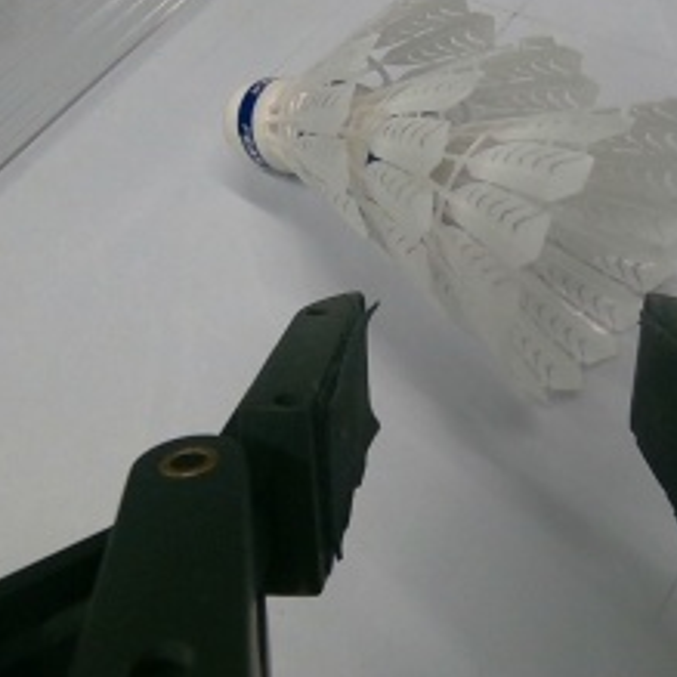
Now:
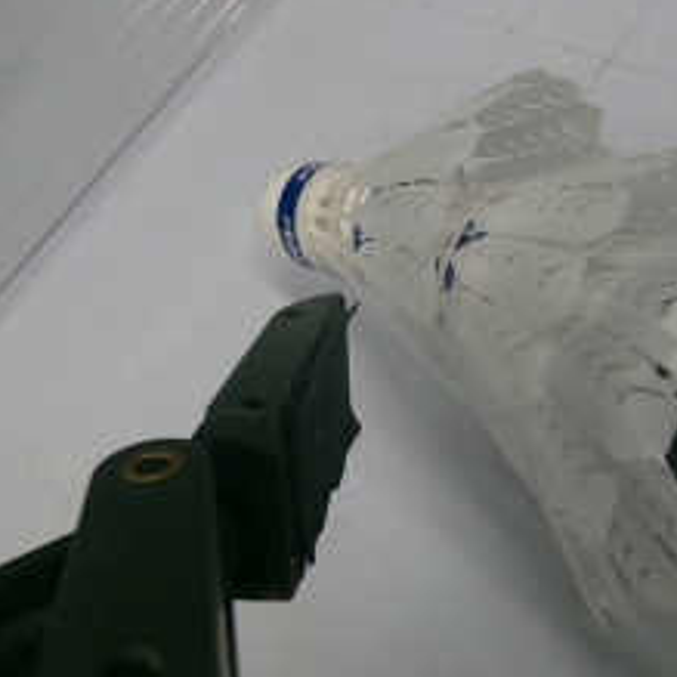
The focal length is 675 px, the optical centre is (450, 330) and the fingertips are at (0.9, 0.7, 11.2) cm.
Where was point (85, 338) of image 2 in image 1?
[60, 218]
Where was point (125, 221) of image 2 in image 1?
[102, 131]
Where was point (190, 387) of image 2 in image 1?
[152, 253]
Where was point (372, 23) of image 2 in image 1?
out of view
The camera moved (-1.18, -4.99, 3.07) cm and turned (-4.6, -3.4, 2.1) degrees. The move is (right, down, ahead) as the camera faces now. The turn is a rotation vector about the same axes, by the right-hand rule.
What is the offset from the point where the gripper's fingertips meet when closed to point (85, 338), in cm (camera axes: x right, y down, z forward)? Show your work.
In image 1: (60, 218)
Lens distortion: small
With the camera's turn undone = (60, 218) rotated by (4.6, 3.4, -2.1) degrees = (101, 180)
Parallax in y = 180 − 338 = -158 px
Pixels from centre = 180 − 330 = -150 px
Depth = (focal length × move down − pixels from centre × move ahead) / parallax = (675 × (-4.99) − (-150) × 3.07) / (-158) = (-3368.25 − (-460.5)) / (-158) = -2907.75 / (-158) = 18.4 cm
Right of the camera = (x − centre x) × depth / focal length = (85 − 450) × 18.4 / 675 = -9.9 cm
Down from the camera = (y − centre y) × depth / focal length = (338 − 330) × 18.4 / 675 = 0.2 cm
Offset = (right, down, depth) − fingertips = (-9.9, 0.2, 18.4) − (0.9, 0.7, 11.2) = (-10.8, -0.5, 7.2) cm
Would the fingertips close on that exact spot? no
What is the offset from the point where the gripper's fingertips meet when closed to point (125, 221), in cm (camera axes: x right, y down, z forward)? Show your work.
In image 1: (102, 131)
Lens distortion: small
With the camera's turn undone = (102, 131) rotated by (4.6, 3.4, -2.1) degrees = (135, 90)
Parallax in y = 90 − 221 = -131 px
Pixels from centre = 90 − 330 = -240 px
Depth = (focal length × move down − pixels from centre × move ahead) / parallax = (675 × (-4.99) − (-240) × 3.07) / (-131) = (-3368.25 − (-736.8)) / (-131) = -2631.45 / (-131) = 20.1 cm
Right of the camera = (x − centre x) × depth / focal length = (125 − 450) × 20.1 / 675 = -9.7 cm
Down from the camera = (y − centre y) × depth / focal length = (221 − 330) × 20.1 / 675 = -3.2 cm
Offset = (right, down, depth) − fingertips = (-9.7, -3.2, 20.1) − (0.9, 0.7, 11.2) = (-10.6, -3.9, 8.9) cm
Would the fingertips close on that exact spot? no
